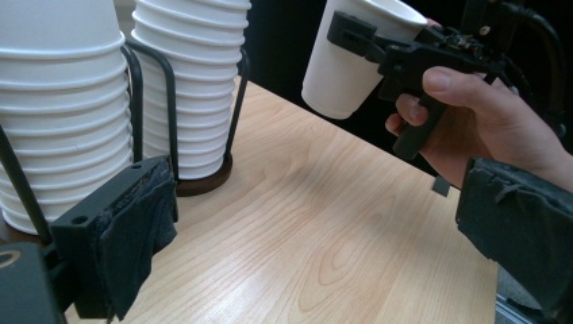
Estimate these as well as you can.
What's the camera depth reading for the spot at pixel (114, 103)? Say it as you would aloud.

Seven inches.

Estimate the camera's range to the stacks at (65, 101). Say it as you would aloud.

Six inches.

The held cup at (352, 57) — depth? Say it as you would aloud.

Ten inches.

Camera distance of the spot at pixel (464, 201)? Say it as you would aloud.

Three inches.

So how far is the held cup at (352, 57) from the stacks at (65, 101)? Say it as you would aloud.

Eight inches.

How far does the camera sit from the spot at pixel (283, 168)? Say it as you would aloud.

Fourteen inches.

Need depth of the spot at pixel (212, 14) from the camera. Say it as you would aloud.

Eight inches.

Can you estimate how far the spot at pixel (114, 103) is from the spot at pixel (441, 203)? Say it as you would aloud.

Fifteen inches.

